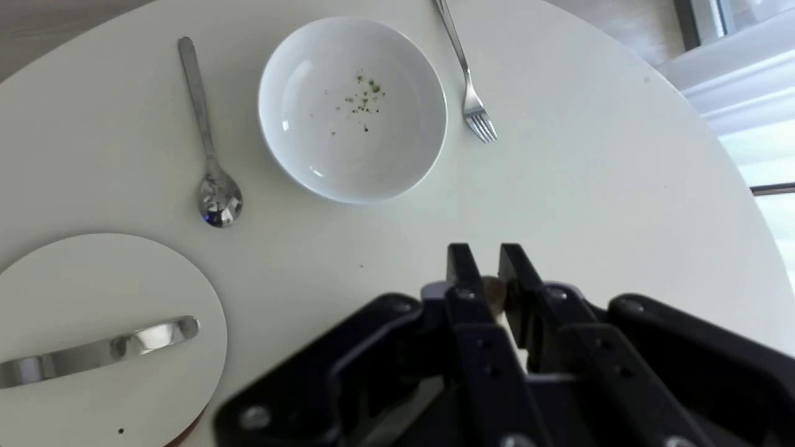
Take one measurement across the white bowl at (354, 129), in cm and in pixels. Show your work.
True size ≈ 17.9 cm
Edge pixels: (258, 110), (446, 110)
Apparent size = 446 - 258 = 188 px
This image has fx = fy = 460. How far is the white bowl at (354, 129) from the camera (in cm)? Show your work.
Depth = focal length · true size / apparent size = 460 · 17.9 / 188 = 43.8 cm
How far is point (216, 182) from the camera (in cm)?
42.5
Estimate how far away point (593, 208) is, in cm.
56.1
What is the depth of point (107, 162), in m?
0.416
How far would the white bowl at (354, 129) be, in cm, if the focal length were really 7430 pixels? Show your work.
Depth = focal length · true size / apparent size = 7430 · 17.9 / 188 = 707.4 cm
